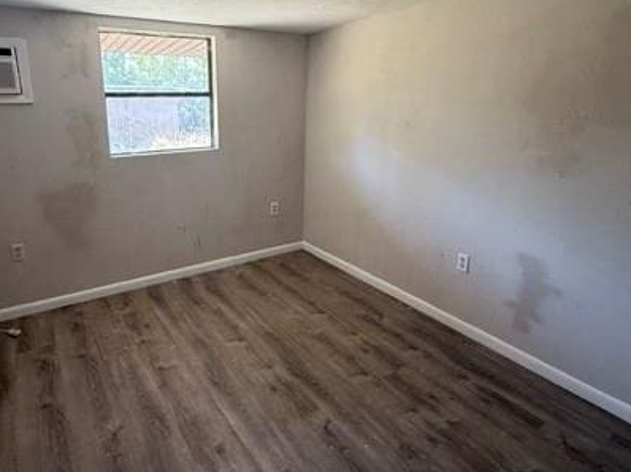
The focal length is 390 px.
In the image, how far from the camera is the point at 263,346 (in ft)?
8.27

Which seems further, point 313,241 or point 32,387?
point 313,241

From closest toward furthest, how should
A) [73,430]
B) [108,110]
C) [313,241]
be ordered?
[73,430]
[108,110]
[313,241]

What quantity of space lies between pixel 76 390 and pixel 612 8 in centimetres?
318

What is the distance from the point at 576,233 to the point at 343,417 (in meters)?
1.48

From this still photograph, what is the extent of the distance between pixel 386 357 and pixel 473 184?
118cm

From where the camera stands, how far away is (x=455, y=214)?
8.68 ft

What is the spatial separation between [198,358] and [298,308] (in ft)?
2.86

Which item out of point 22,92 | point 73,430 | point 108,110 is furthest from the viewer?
point 108,110

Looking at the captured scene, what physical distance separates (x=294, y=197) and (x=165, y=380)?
2198 mm

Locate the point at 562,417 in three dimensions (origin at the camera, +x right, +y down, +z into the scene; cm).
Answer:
(116, 85, 214)

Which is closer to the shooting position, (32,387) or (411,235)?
(32,387)

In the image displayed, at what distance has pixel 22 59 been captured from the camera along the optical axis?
2230 mm

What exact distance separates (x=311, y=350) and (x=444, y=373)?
2.50 ft

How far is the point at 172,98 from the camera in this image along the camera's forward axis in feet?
9.77

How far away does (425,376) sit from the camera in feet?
7.73

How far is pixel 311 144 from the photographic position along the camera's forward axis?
12.2 ft

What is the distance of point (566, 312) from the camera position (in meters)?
2.25

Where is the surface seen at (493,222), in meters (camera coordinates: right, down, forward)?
(1.04, -0.10, 2.46)

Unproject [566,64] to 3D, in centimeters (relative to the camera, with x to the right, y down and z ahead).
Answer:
(120, -85, 196)

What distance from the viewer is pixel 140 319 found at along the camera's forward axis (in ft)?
8.92

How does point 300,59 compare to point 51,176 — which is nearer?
point 51,176

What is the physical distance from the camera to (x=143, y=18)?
260cm
